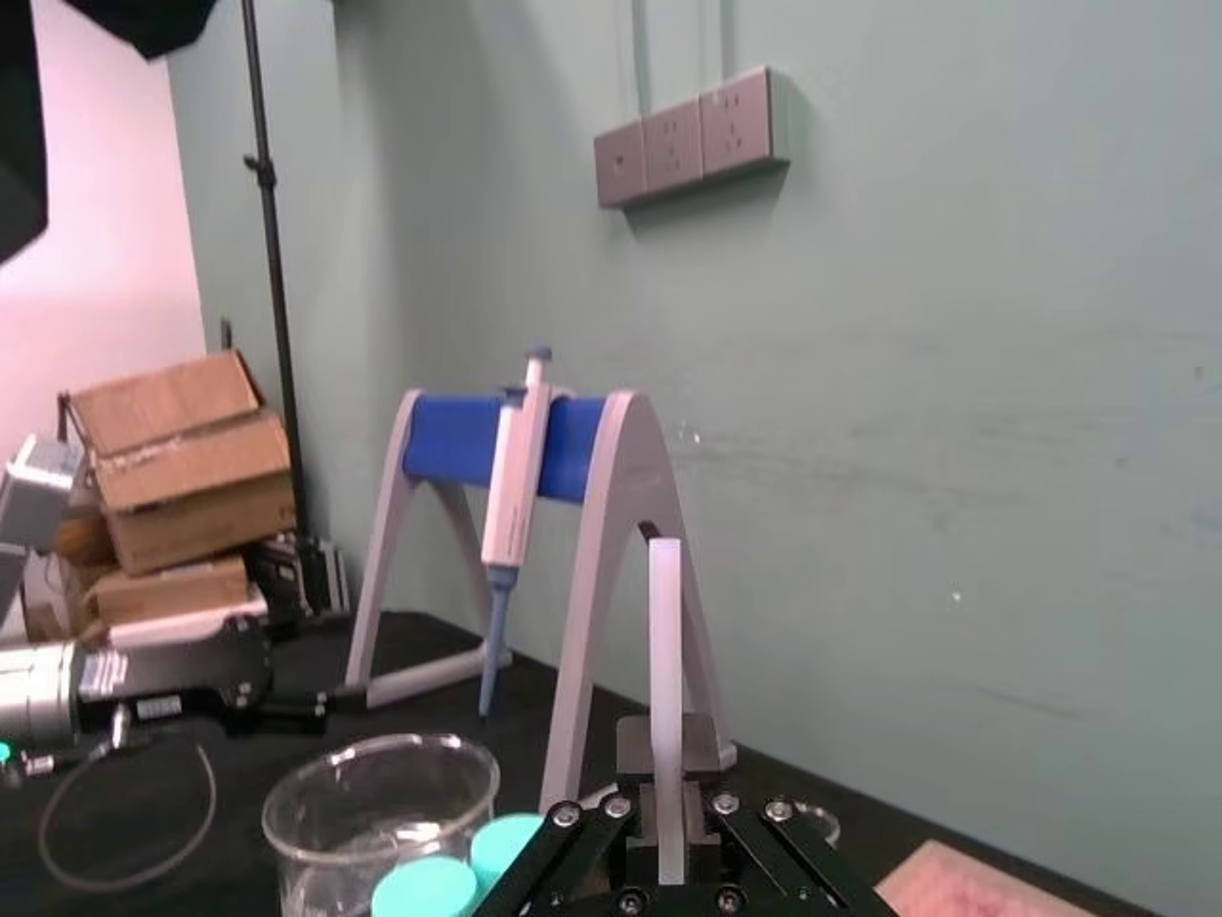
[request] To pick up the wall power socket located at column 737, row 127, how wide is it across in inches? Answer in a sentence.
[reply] It measures about 3.5 inches.
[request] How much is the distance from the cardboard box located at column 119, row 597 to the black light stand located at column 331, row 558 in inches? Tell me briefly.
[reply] Somewhere around 16.9 inches.
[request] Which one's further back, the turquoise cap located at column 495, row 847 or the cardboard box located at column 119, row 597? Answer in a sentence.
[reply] The cardboard box lies farther out.
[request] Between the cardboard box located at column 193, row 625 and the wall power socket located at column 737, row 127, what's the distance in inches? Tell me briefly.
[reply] Just about 58.1 inches.
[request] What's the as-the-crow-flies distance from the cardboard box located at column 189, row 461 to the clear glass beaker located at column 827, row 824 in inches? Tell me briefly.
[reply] Roughly 66.2 inches in a straight line.
